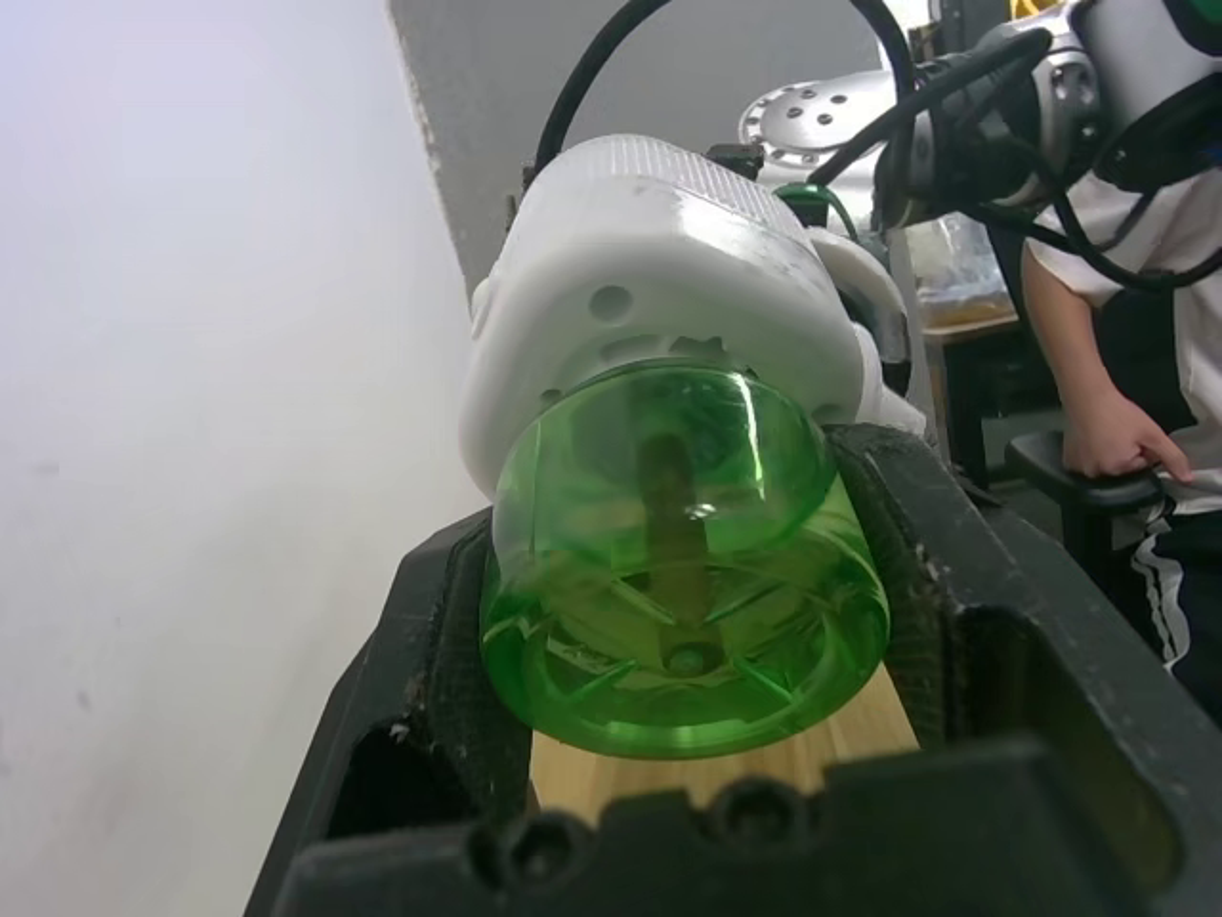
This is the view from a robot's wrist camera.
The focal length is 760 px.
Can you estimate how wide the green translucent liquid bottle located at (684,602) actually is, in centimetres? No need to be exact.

roughly 4 centimetres

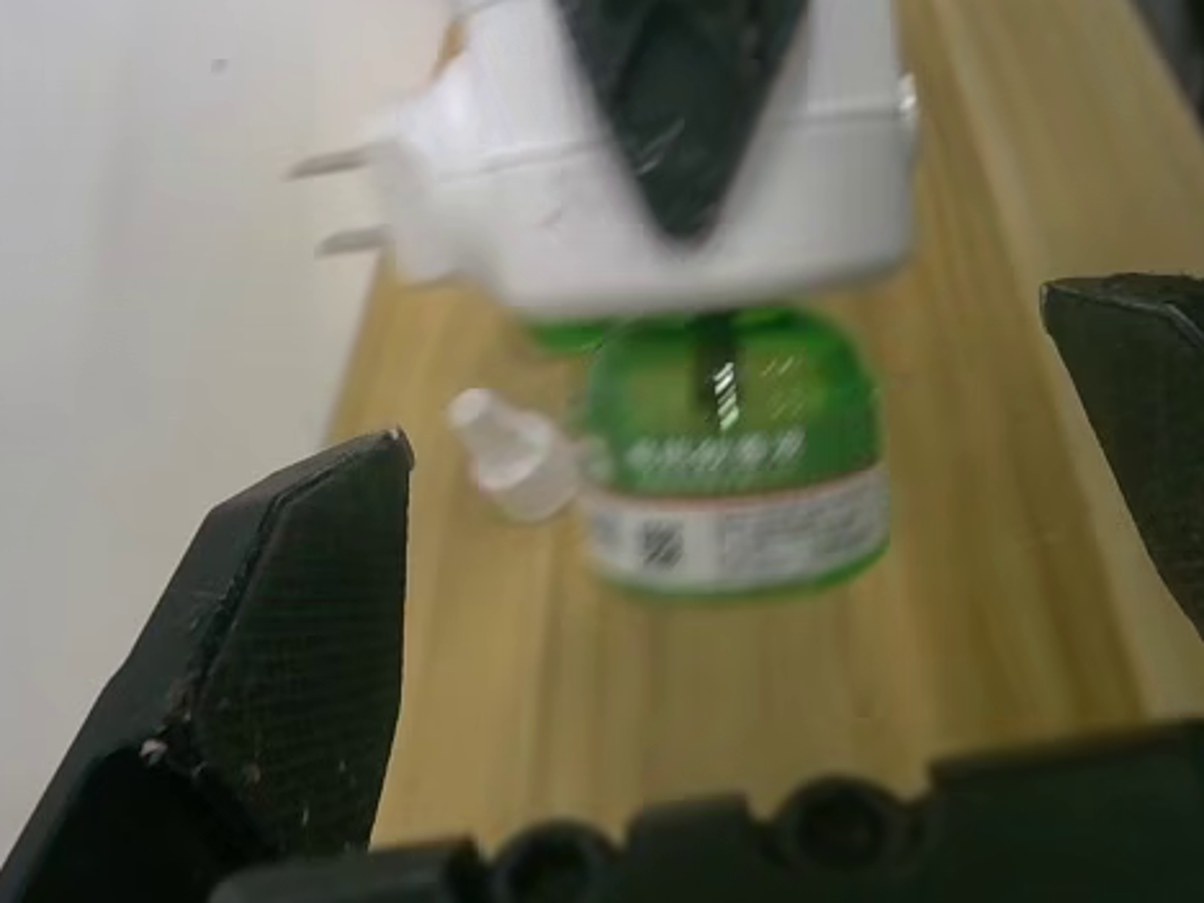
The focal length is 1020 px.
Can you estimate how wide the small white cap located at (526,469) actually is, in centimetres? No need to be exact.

roughly 3 centimetres

